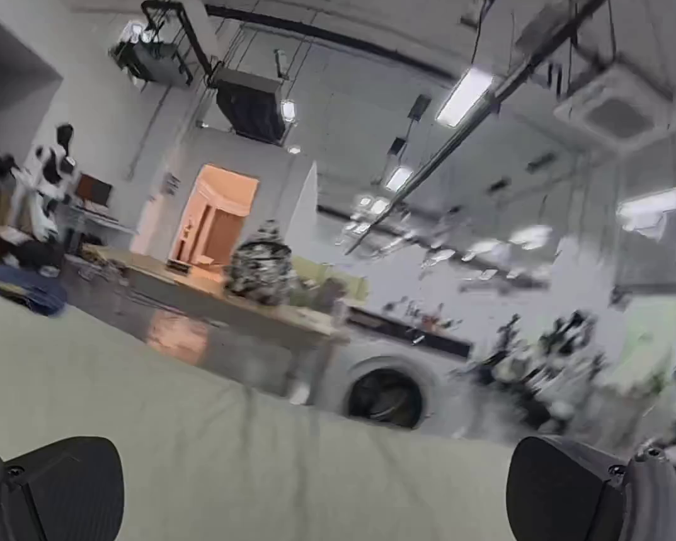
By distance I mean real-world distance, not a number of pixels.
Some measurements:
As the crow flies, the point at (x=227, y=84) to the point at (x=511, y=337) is 6.9 meters.
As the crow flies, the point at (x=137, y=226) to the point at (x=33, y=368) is 5.8 meters.
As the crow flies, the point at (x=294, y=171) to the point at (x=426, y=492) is 6.5 meters.
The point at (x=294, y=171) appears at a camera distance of 6.5 meters.
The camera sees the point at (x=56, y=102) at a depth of 3.4 meters.
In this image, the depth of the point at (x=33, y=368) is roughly 0.5 meters.
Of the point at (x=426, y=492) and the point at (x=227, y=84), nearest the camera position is the point at (x=426, y=492).
